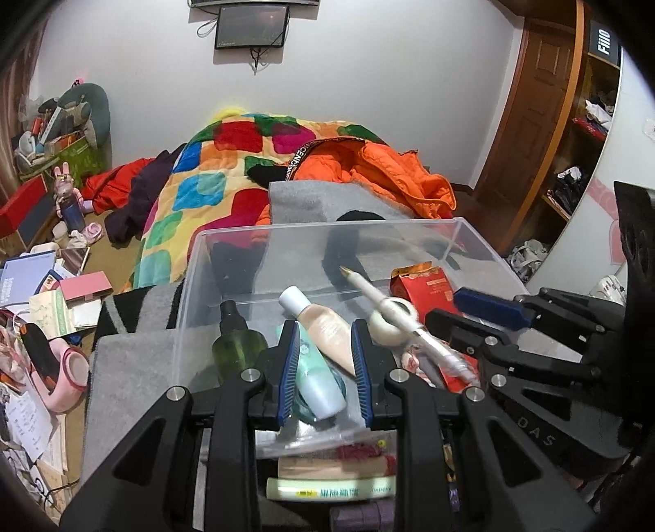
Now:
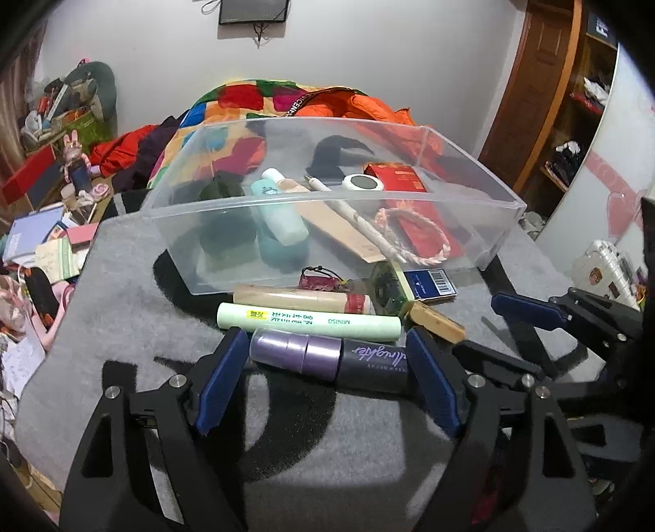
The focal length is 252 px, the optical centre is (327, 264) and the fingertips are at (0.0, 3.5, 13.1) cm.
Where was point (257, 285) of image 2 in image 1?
[297, 455]
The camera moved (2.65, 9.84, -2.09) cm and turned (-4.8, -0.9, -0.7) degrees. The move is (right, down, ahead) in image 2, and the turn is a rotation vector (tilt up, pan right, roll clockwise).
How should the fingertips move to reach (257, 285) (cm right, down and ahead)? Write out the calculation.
Match in image 1: (297, 455)
Lens distortion: too large to triangulate
Depth by eye ≈ 15.3 cm
Right of the camera ≈ -4.4 cm
Down from the camera ≈ 1.3 cm
Offset = (right, down, depth) − fingertips = (-4.4, 1.3, 15.3) − (0.0, 3.5, 13.1) = (-4.4, -2.2, 2.2) cm
Between the fingers? no
